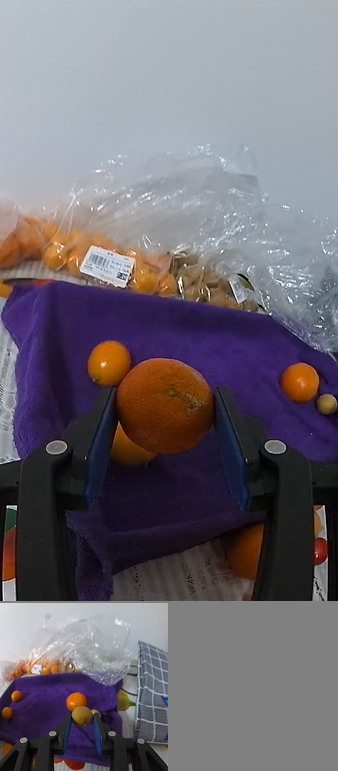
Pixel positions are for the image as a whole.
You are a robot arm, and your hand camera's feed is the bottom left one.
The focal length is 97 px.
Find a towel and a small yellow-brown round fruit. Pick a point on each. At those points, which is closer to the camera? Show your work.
Towel: pixel (42, 693), depth ≈ 26.4 cm
Small yellow-brown round fruit: pixel (82, 716), depth ≈ 10.9 cm
Comparison: 10.9 < 26.4
Closer to the camera: small yellow-brown round fruit
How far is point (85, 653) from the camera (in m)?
0.278
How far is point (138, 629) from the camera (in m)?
0.294
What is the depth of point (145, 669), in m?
0.208
